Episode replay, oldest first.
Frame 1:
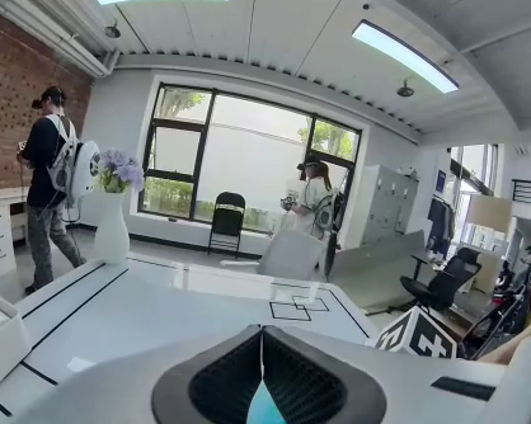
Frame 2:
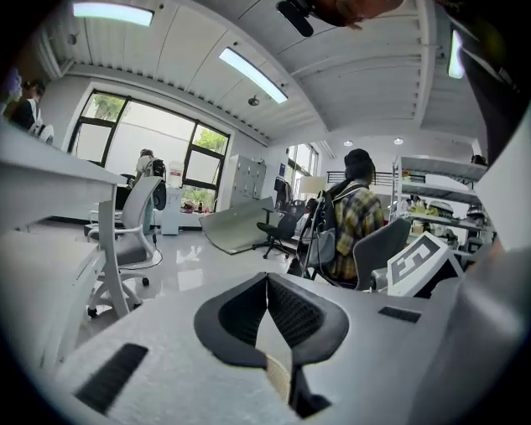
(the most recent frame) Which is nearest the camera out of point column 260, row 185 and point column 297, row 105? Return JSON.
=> {"value": "point column 297, row 105"}
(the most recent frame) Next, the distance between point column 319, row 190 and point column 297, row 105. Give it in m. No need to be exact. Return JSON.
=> {"value_m": 2.9}
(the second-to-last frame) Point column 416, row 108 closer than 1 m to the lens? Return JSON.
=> {"value": false}
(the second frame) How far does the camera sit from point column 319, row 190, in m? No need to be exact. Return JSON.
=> {"value_m": 4.3}
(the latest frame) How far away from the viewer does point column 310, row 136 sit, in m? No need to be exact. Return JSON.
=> {"value_m": 2.7}
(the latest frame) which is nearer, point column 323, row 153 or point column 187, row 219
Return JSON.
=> {"value": "point column 187, row 219"}
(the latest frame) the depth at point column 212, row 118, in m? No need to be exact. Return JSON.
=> {"value_m": 2.4}
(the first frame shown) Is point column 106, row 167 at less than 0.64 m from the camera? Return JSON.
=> {"value": true}
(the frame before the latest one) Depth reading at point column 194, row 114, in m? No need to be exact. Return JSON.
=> {"value_m": 2.8}
